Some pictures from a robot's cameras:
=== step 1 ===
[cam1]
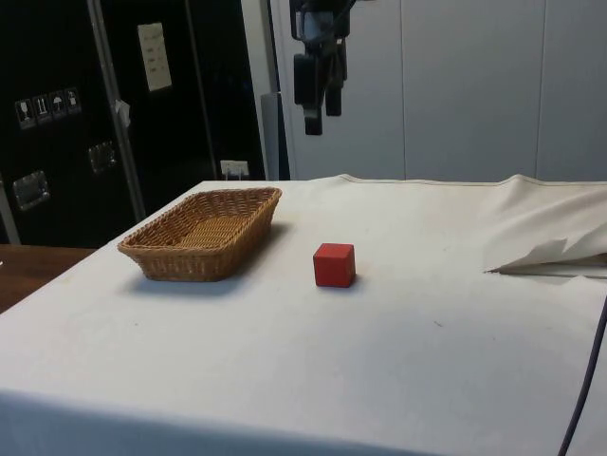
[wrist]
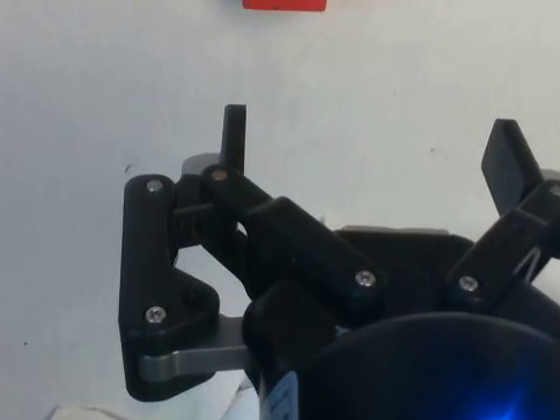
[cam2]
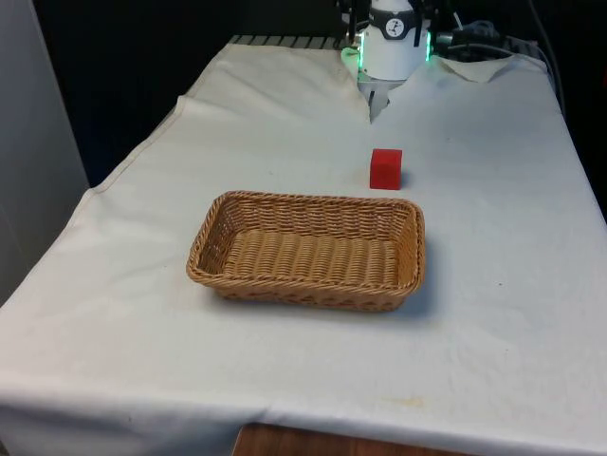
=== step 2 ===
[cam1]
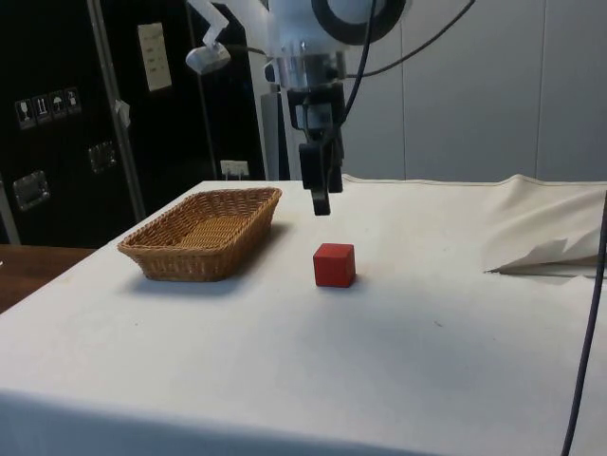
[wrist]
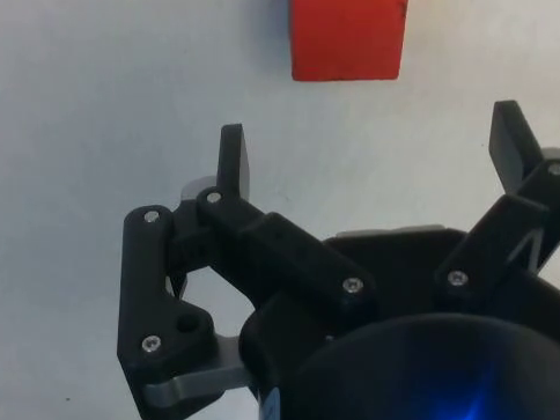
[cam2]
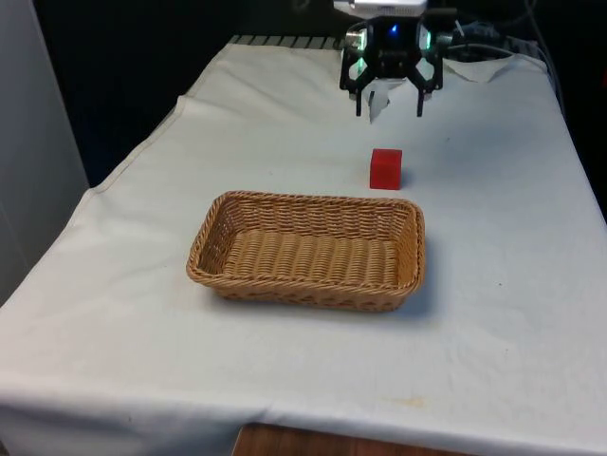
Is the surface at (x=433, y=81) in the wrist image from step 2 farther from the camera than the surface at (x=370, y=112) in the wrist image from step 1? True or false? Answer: false
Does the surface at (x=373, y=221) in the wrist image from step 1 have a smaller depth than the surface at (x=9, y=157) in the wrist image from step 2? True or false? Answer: false
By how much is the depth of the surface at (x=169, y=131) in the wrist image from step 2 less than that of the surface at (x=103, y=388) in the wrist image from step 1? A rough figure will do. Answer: 26 centimeters
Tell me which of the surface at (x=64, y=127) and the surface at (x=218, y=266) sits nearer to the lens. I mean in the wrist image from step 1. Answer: the surface at (x=64, y=127)
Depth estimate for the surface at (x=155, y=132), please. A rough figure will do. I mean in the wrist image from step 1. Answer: 51 centimeters
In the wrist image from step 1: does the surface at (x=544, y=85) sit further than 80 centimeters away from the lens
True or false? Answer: false
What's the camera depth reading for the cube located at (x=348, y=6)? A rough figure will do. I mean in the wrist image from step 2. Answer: 30 centimeters
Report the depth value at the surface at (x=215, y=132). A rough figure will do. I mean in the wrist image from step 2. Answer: 40 centimeters
